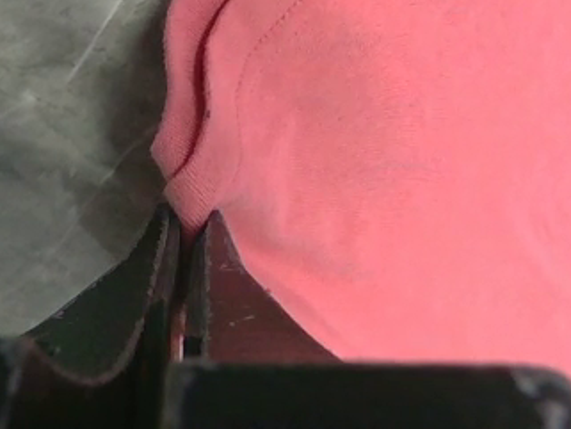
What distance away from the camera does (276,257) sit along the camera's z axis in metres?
0.205

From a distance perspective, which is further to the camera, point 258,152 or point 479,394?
point 258,152

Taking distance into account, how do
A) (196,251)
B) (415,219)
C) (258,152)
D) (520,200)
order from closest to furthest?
1. (196,251)
2. (258,152)
3. (415,219)
4. (520,200)

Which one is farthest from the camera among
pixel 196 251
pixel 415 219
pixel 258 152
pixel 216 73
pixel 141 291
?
pixel 415 219

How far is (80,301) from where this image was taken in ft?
0.304

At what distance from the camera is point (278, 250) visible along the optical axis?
0.204 m

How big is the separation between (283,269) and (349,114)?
0.050 metres

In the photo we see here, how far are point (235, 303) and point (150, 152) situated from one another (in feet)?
0.257

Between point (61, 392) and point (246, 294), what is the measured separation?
57 mm

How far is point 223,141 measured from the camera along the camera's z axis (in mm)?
163

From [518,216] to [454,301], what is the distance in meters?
0.042

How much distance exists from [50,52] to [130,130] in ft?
0.092

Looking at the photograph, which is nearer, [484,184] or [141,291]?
[141,291]

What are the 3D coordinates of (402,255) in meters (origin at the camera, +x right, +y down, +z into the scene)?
(0.039, 0.013, 0.245)

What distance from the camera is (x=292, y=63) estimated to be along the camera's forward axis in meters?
0.175

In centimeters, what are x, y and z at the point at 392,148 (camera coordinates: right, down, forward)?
(3.2, -2.0, 21.5)

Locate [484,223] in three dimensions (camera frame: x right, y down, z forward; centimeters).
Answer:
(7.4, 0.3, 26.9)

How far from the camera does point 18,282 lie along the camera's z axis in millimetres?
159

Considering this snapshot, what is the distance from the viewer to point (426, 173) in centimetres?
23.2

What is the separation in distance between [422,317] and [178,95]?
0.513 ft

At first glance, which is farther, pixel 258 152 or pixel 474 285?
pixel 474 285

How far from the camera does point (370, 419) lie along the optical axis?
0.033 metres

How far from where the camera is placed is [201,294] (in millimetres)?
100
